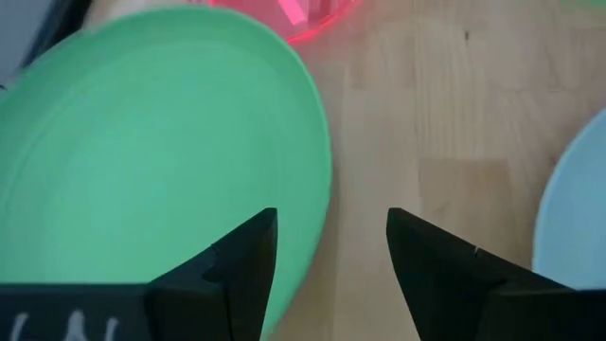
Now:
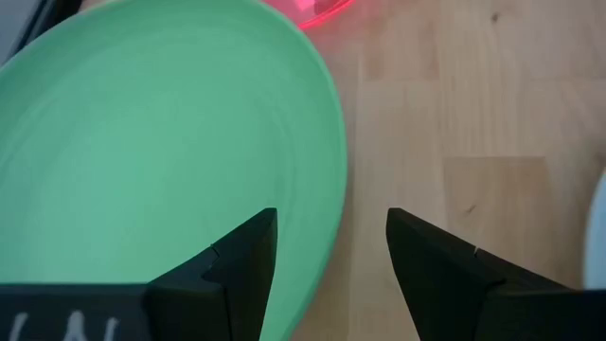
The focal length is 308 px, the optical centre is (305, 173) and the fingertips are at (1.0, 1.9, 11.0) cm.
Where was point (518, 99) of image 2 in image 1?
[485, 107]
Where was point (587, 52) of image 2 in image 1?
[544, 66]
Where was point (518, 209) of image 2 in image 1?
[482, 207]
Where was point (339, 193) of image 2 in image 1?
[325, 193]
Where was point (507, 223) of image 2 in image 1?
[473, 220]
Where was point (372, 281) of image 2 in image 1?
[359, 275]
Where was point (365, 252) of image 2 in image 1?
[352, 248]
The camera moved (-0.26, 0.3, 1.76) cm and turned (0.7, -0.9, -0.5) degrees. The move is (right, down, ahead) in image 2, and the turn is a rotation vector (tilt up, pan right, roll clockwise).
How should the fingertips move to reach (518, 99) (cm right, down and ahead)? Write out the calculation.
Same point in image 1: (485, 107)
Lens distortion: small
Corrected for the turn = (485, 107) rotated by (-0.7, 0.9, 0.5) degrees = (492, 112)
Disparity in x = 492 - 518 = -26 px
Pixels from centre = 492 - 305 = 187 px
Depth = (focal length · move right - pixels from centre · move ahead) / disparity = (308 · (-0.26) - 187 · 1.76) / (-26) = (-80.08 - 329.12) / (-26) = -409.2 / (-26) = 15.7 cm
Right of the camera = (x - centre x) · depth / focal length = (518 - 305) · 15.7 / 308 = 10.9 cm
Down from the camera = (y - centre y) · depth / focal length = (99 - 173) · 15.7 / 308 = -3.8 cm
Offset = (right, down, depth) - fingertips = (10.9, -3.8, 15.7) - (1.0, 1.9, 11.0) = (9.9, -5.7, 4.7) cm
Between the fingers? no
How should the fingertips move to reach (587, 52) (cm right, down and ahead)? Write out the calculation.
Same point in image 1: (544, 66)
Lens distortion: small
Corrected for the turn = (544, 66) rotated by (-0.7, 0.9, 0.5) degrees = (552, 71)
Disparity in x = 552 - 587 = -35 px
Pixels from centre = 552 - 305 = 247 px
Depth = (focal length · move right - pixels from centre · move ahead) / disparity = (308 · (-0.26) - 247 · 1.76) / (-35) = (-80.08 - 434.72) / (-35) = -514.8 / (-35) = 14.7 cm
Right of the camera ≈ 13.7 cm
Down from the camera ≈ -5.9 cm
Offset = (right, down, depth) - fingertips = (13.7, -5.9, 14.7) - (1.0, 1.9, 11.0) = (12.7, -7.8, 3.7) cm
Between the fingers? no
